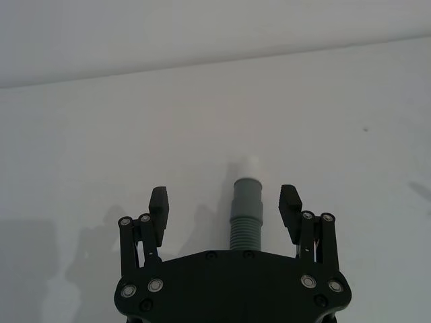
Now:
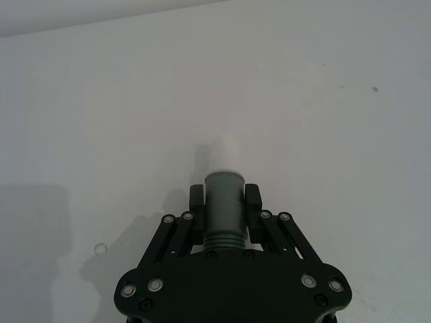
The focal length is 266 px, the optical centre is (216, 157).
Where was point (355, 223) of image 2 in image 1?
[349, 241]
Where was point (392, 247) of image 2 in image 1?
[377, 260]
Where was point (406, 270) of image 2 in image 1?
[387, 278]
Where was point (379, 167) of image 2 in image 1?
[370, 200]
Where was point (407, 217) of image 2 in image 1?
[390, 239]
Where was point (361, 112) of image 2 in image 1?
[358, 158]
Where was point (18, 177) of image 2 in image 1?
[97, 190]
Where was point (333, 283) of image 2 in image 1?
on the gripper
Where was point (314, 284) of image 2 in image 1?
on the gripper
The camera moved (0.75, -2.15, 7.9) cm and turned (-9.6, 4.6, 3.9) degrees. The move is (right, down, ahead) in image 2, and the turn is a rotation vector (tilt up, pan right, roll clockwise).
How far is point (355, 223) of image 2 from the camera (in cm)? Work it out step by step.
In image 1: (349, 241)
Lens distortion: small
Corrected for the turn = (349, 241) rotated by (9.6, -4.6, -3.9) degrees = (323, 184)
Shift in y = 184 - 223 = -39 px
Pixels from centre = 184 - 157 = 27 px
Depth = (focal length × move down - pixels from centre × move ahead) / shift = (266 × (-2.15) - 27 × 7.9) / (-39) = (-571.9 - 213.3) / (-39) = -785.2 / (-39) = 20.1 cm
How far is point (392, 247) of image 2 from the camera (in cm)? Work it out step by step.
In image 1: (377, 260)
Lens distortion: small
Corrected for the turn = (377, 260) rotated by (9.6, -4.6, -3.9) degrees = (347, 199)
Shift in y = 199 - 247 = -48 px
Pixels from centre = 199 - 157 = 42 px
Depth = (focal length × move down - pixels from centre × move ahead) / shift = (266 × (-2.15) - 42 × 7.9) / (-48) = (-571.9 - 331.8) / (-48) = -903.7 / (-48) = 18.8 cm
